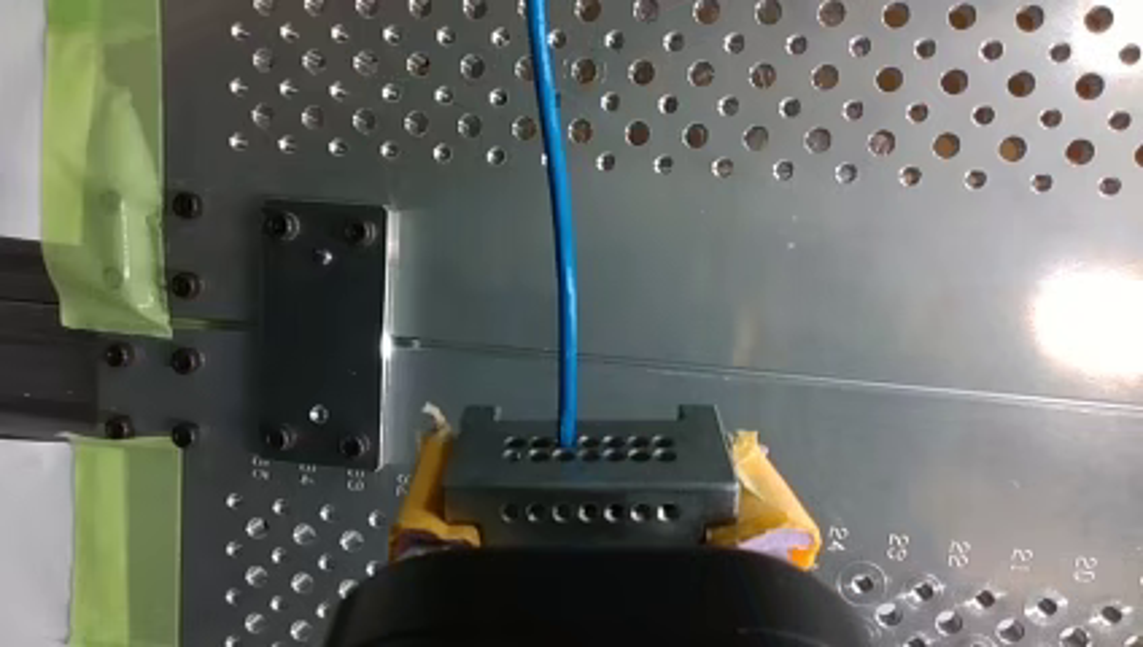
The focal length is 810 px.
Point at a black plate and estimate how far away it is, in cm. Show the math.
Position in the image: (324, 330)
Edges: (313, 462), (325, 204)
Span in the image = √((325 − 313)² + (462 − 204)²) = 258 px
Actual span ≈ 9.8 cm
Depth = focal length × actual span / span in the image = 810 × 9.8 / 258 = 30.8 cm
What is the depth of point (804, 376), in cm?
28.0
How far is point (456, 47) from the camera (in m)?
0.287
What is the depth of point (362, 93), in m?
0.295
